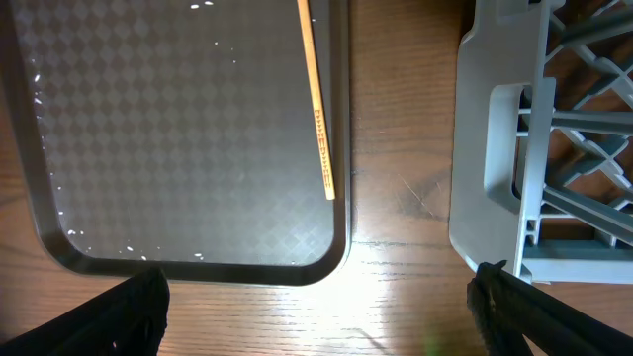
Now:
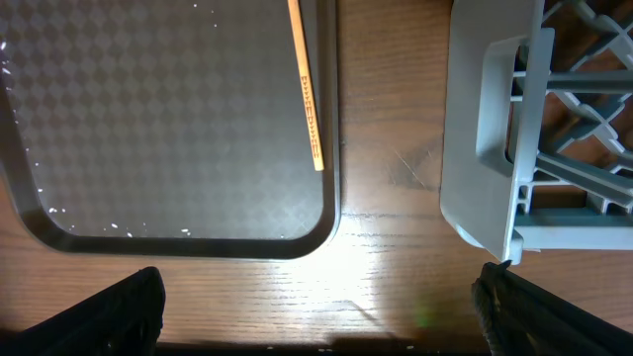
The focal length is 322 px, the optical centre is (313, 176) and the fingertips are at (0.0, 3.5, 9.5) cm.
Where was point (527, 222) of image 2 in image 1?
[536, 255]
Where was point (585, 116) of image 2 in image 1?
[590, 151]
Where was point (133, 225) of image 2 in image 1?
[147, 249]
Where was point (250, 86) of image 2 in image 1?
[266, 118]
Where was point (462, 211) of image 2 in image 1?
[471, 241]
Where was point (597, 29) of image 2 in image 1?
[599, 70]
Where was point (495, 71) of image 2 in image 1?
[501, 109]
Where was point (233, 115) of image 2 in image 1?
[249, 144]
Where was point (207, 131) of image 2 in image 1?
[223, 159]
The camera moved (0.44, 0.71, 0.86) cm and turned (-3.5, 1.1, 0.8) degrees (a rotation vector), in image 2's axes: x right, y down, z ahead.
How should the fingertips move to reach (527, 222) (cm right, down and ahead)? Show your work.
Same point in image 1: (536, 255)
Lens distortion: small
Without the rotation = (536, 255) rotated by (3.5, -1.1, -0.8) degrees = (525, 231)
Disparity in y = 231 − 222 = 9 px, too small to triangulate
Depth by eye ≈ 22.7 cm
Right of the camera ≈ 15.3 cm
Down from the camera ≈ 3.3 cm
Offset = (right, down, depth) − fingertips = (15.3, 3.3, 22.7) − (0.0, 3.5, 9.5) = (15.3, -0.2, 13.2) cm
Between the fingers? no
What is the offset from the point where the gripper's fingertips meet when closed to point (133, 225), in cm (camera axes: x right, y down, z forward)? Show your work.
Same point in image 1: (147, 249)
Lens distortion: small
Without the rotation = (147, 249) rotated by (3.5, -1.1, -0.8) degrees = (142, 232)
Disparity in x = 142 − 133 = 9 px, too small to triangulate
Depth by eye ≈ 29.8 cm
Right of the camera ≈ -16.9 cm
Down from the camera ≈ 4.6 cm
Offset = (right, down, depth) − fingertips = (-16.9, 4.6, 29.8) − (0.0, 3.5, 9.5) = (-16.9, 1.1, 20.3) cm
Between the fingers? no
